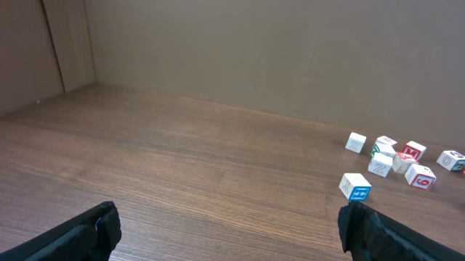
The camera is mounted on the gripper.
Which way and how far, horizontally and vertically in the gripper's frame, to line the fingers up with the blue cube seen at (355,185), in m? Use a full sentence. It's 0.185 m to the right and 0.158 m down in the gripper's frame.
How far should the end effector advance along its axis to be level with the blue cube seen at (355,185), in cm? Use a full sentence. Measured along the approach axis, the fingertips are short of the blue cube seen at (355,185) by 21.2 cm.
